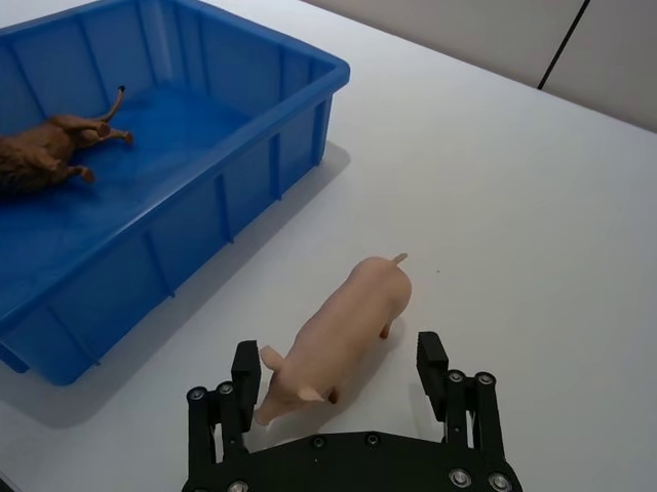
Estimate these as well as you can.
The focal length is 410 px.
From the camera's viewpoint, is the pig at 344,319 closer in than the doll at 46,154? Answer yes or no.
Yes
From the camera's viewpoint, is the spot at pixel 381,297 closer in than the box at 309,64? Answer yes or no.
Yes
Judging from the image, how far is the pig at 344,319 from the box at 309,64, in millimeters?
177 mm
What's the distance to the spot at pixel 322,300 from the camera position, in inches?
8.8 in
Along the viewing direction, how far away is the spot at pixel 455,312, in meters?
0.229 m
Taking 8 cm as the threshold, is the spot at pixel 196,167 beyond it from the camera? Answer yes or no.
Yes
